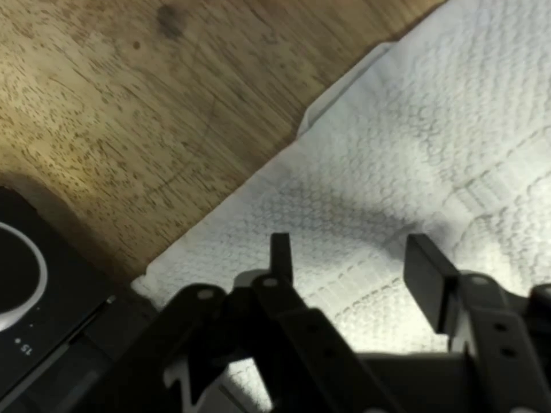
depth check: the point at (144, 210) beyond the towel @ (408, 166)? Format: JSON
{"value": true}

